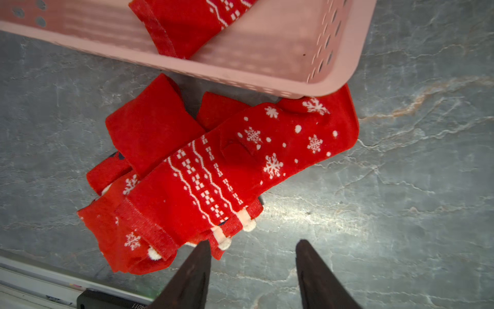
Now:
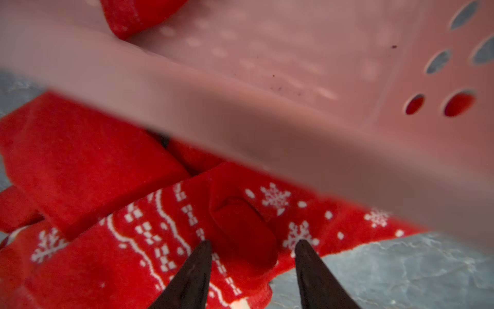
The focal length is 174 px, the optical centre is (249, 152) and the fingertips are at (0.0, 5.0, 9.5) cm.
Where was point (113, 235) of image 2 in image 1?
[170, 167]
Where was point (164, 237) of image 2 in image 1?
[196, 168]
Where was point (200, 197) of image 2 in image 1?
[215, 141]
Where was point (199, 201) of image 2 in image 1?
[214, 144]
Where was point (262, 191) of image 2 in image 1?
[245, 132]
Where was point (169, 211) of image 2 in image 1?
[199, 151]
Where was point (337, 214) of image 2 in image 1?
[290, 144]
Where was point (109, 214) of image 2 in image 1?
[168, 156]
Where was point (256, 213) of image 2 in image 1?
[245, 149]
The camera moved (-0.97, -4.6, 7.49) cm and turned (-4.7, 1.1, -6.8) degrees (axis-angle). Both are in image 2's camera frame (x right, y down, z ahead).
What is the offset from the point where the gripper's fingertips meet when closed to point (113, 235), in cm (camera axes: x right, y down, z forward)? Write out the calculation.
Match in image 1: (170, 167)
Lens distortion: small
Corrected for the turn = (170, 167) rotated by (4.7, -1.1, 6.8) degrees = (166, 143)
Shift in y = 143 − 235 = -92 px
Pixels from centre = 143 − 152 = -9 px
Depth = (focal length × move down − pixels from centre × move ahead) / shift = (174 × (-4.6) − (-9) × 7.49) / (-92) = (-800.4 − (-67.41)) / (-92) = -732.99 / (-92) = 8.0 cm
Right of the camera ≈ -6.2 cm
Down from the camera ≈ 3.6 cm
Offset = (right, down, depth) − fingertips = (-6.2, 3.6, 8.0) − (0.0, 5.0, 9.5) = (-6.2, -1.4, -1.5) cm
Between the fingers? no
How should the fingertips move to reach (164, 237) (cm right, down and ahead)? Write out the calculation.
Match in image 1: (196, 168)
Lens distortion: small
Corrected for the turn = (196, 168) rotated by (4.7, -1.1, 6.8) degrees = (192, 147)
Shift in y = 147 − 237 = -90 px
Pixels from centre = 147 − 152 = -5 px
Depth = (focal length × move down − pixels from centre × move ahead) / shift = (174 × (-4.6) − (-5) × 7.49) / (-90) = (-800.4 − (-37.45)) / (-90) = -762.95 / (-90) = 8.5 cm
Right of the camera ≈ -4.2 cm
Down from the camera ≈ 3.9 cm
Offset = (right, down, depth) − fingertips = (-4.2, 3.9, 8.5) − (0.0, 5.0, 9.5) = (-4.2, -1.1, -1.0) cm
Between the fingers? maybe
